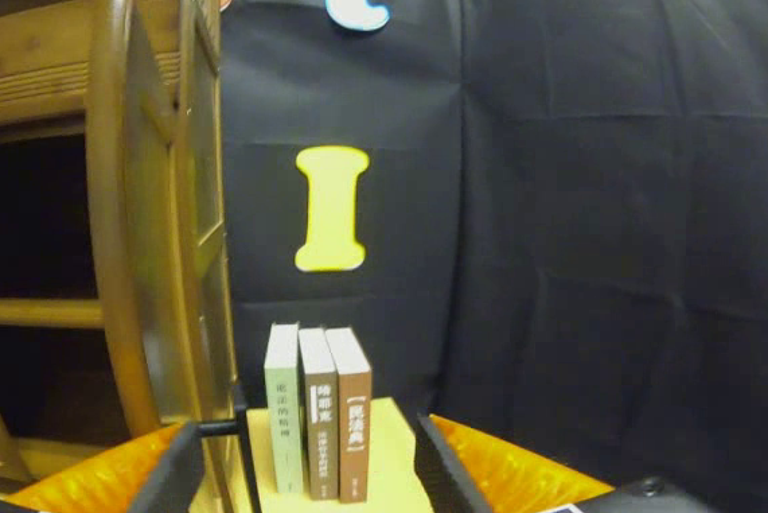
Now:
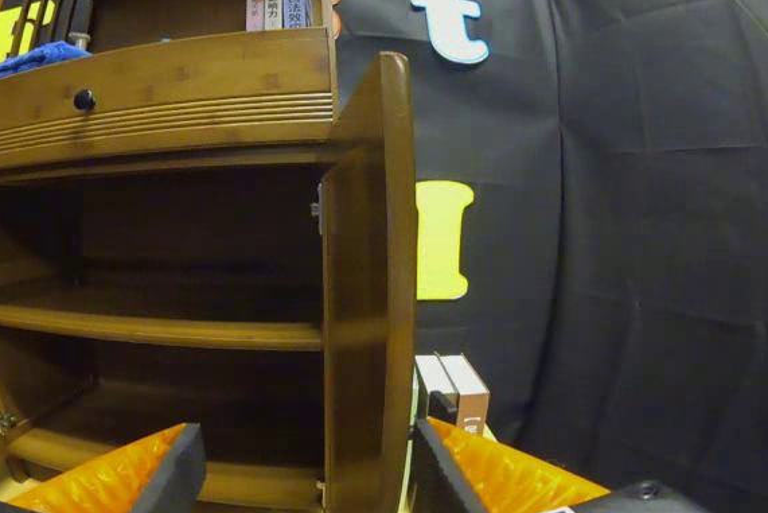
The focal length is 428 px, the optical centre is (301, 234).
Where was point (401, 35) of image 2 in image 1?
[296, 1]
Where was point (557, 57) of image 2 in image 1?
[462, 24]
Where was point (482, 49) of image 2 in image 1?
[382, 15]
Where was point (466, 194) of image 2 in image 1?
[360, 160]
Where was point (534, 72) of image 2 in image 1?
[436, 38]
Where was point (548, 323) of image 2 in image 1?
[452, 294]
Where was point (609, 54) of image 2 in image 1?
[517, 22]
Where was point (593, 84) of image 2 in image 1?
[498, 52]
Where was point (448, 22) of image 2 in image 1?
out of view
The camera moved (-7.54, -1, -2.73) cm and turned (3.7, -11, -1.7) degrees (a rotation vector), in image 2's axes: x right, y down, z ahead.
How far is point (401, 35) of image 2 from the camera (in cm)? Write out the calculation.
Same point in image 1: (296, 1)
Lens distortion: too large to triangulate
Depth by eye ≈ 101.5 cm
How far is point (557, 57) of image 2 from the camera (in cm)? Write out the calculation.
Same point in image 1: (462, 24)
Lens distortion: too large to triangulate
Depth by eye ≈ 103.7 cm
